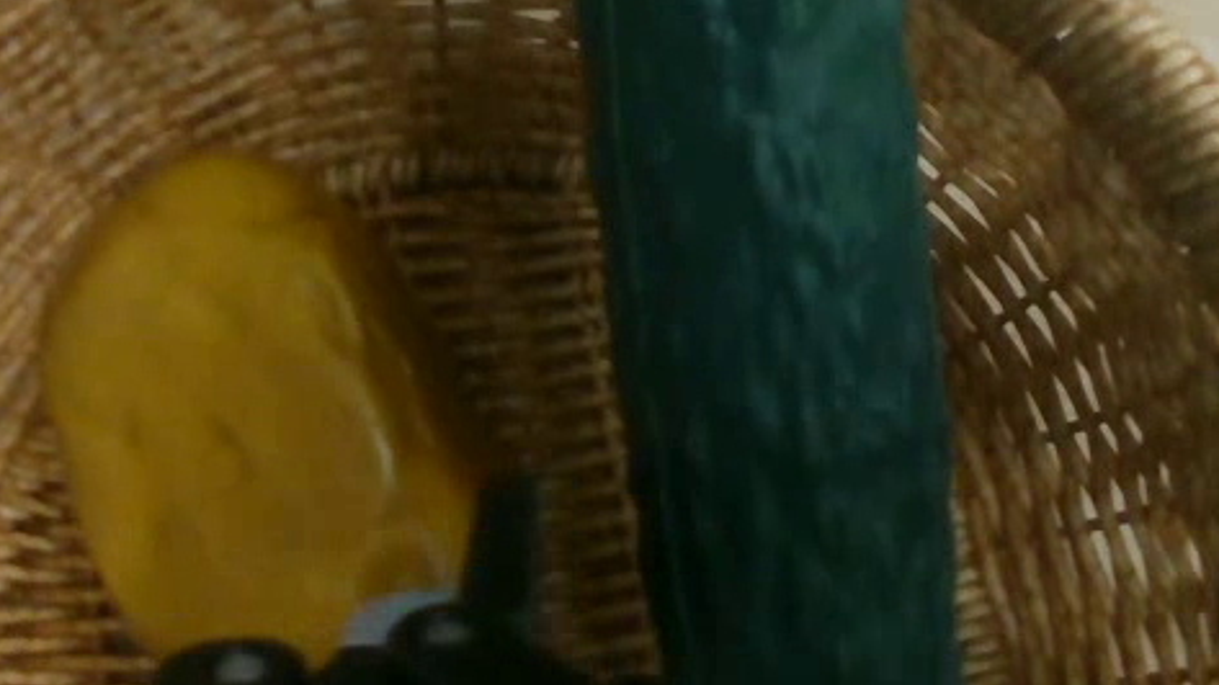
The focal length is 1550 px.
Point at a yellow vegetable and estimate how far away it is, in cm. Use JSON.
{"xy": [240, 423], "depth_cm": 22.4}
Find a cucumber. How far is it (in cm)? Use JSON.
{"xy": [756, 217], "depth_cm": 16.4}
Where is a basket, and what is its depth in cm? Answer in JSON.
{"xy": [1130, 269], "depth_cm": 21.3}
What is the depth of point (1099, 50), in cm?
19.6
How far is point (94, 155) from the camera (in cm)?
26.6
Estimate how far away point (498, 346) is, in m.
0.271
